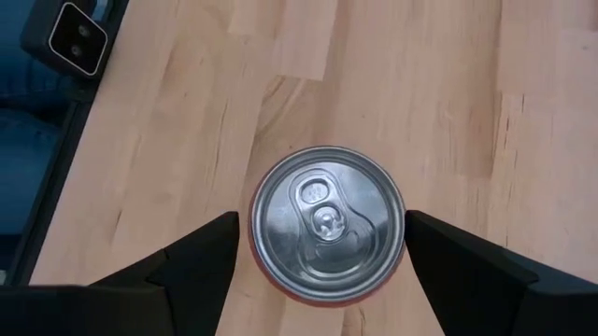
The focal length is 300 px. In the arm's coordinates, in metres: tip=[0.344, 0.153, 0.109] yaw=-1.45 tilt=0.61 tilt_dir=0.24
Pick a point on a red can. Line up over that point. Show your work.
Red can: at (327, 224)
Where the gripper would land: (326, 221)
Error right in the picture ≈ 0.001 m
Error up in the picture ≈ -0.002 m
Picture right, in the arm's axes = (cos(yaw), sin(yaw)) = (cos(-1.45), sin(-1.45)) = (0.121, -0.993)
Picture up, in the arm's axes = (-sin(yaw), cos(yaw)) = (0.993, 0.121)
Move = error right * picture right + error up * picture up = 0.001 * (0.121, -0.993) + (-0.002) * (0.993, 0.121) = (-0.002, -0.001) m
New position = tip + move = (0.344, 0.153) + (-0.002, -0.001) = (0.342, 0.152) m
Distance to move = sqrt((-0.002)^2 + (-0.001)^2) = 0.002 m
Lined up to begin with (within 0.02 m)? 0.002 < 0.02, so yes
